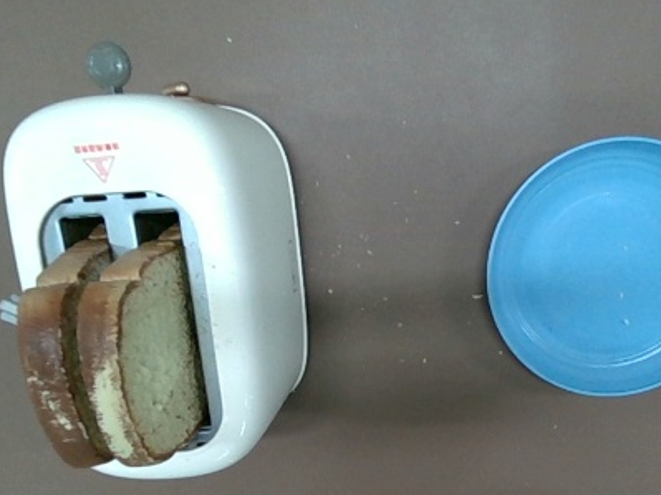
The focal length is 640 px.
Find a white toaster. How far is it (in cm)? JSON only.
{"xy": [138, 164], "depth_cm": 33.5}
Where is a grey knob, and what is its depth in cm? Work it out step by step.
Position in the image: (108, 62)
Edge pixels: (94, 81), (124, 52)
Apparent size = sqrt((124 - 94)**2 + (81 - 52)**2) = 42 px
Physical size ~ 2.2 cm
Depth = focal length * physical size / apparent size = 640 * 2.2 / 42 = 33.5 cm
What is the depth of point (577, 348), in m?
0.518
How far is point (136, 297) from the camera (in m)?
0.307
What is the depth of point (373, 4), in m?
0.459
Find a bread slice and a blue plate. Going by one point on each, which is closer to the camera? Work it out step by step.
Bread slice: at (141, 366), depth ~ 31.2 cm
Blue plate: at (620, 252), depth ~ 49.9 cm
Compare the depths: 31.2 < 49.9
Closer: bread slice
